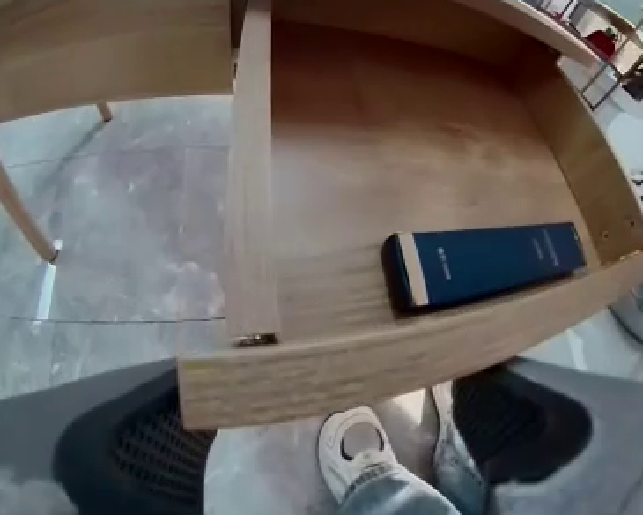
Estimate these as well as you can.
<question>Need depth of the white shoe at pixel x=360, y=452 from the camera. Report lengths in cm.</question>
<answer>Roughly 32.0 centimetres from the viewpoint.</answer>
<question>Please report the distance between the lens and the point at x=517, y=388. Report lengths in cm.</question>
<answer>Somewhere near 5.4 centimetres.</answer>
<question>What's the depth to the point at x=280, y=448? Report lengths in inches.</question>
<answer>Around 14.2 inches.</answer>
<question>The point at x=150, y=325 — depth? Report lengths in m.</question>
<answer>0.394 metres or so.</answer>
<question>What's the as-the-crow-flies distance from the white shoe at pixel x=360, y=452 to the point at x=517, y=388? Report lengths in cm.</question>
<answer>Approximately 35.2 centimetres.</answer>
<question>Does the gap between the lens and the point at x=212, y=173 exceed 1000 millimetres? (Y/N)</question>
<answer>N</answer>
